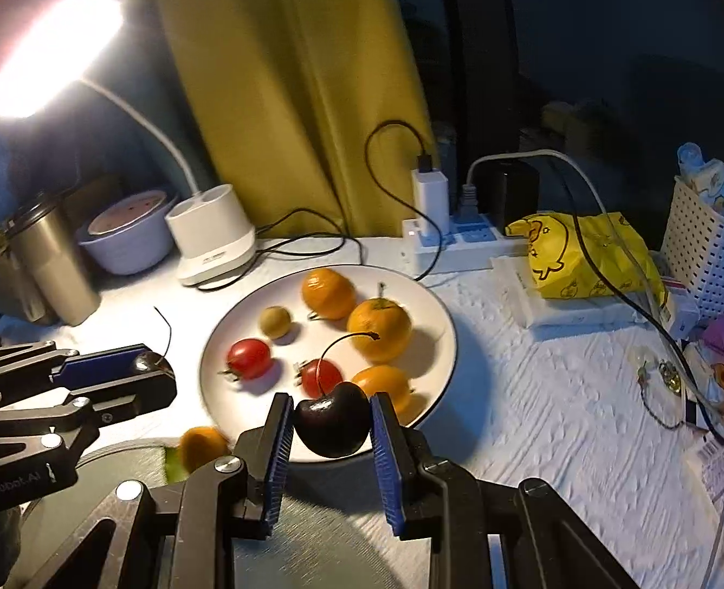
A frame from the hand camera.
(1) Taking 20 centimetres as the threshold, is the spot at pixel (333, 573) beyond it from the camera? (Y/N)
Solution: N
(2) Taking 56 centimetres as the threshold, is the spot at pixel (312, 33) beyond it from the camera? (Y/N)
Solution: N
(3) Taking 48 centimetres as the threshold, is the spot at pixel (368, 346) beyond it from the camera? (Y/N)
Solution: N
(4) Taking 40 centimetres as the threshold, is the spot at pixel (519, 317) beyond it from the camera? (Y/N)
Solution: N
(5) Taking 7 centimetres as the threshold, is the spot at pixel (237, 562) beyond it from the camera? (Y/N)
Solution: Y
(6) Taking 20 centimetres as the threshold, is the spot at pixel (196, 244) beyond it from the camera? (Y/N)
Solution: Y
